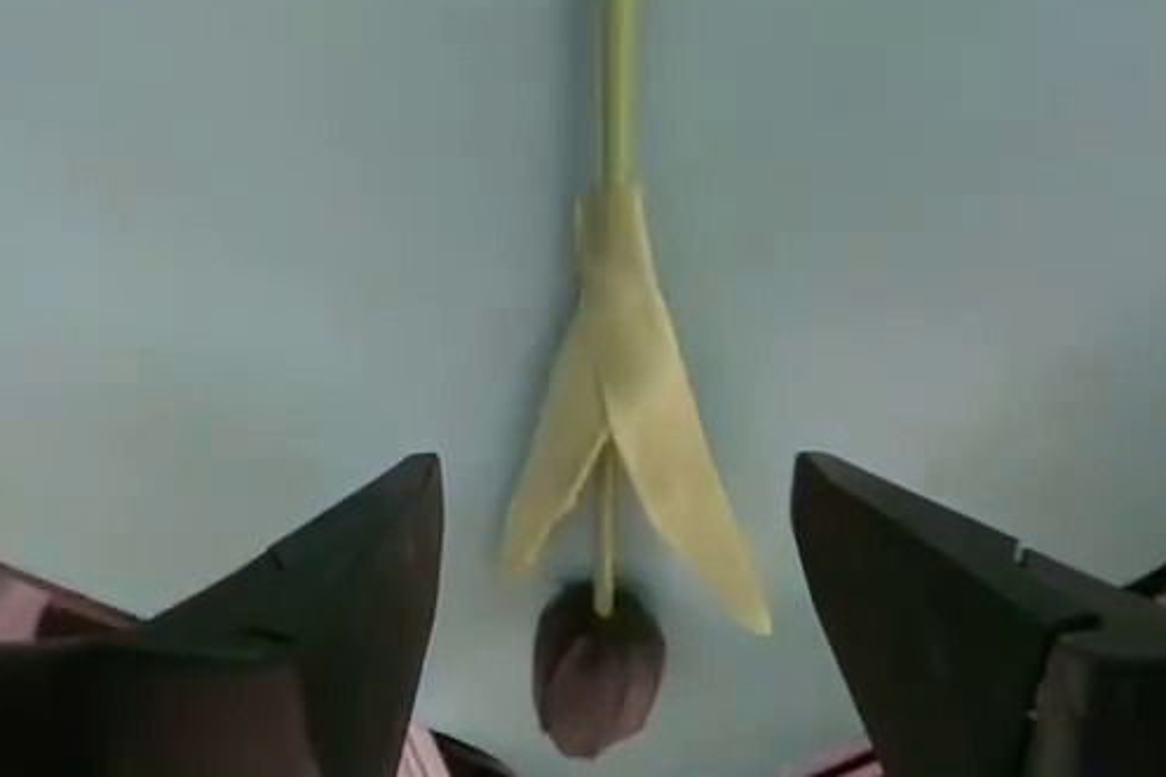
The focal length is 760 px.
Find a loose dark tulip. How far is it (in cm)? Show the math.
Pixel: (601, 660)
Endpoints: (533, 670), (662, 670)
Span in pixels = 662 - 533 = 129 px
Real span ≈ 3.7 cm
Distance = focal length × real span / span in pixels = 760 × 3.7 / 129 = 21.8 cm
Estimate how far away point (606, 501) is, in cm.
19.3
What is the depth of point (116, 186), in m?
0.152
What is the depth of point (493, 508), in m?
0.202
